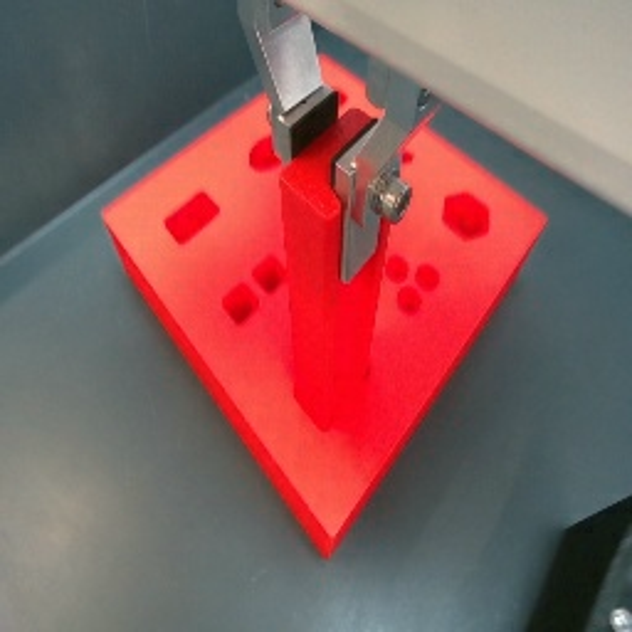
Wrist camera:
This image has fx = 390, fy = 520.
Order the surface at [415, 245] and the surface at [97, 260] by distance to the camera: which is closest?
the surface at [415, 245]
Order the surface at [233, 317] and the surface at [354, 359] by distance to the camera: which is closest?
the surface at [354, 359]
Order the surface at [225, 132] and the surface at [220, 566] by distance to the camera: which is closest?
the surface at [220, 566]
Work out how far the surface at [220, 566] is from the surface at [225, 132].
about 239 mm
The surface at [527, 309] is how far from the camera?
about 301 mm
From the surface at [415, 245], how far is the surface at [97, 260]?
about 254 mm
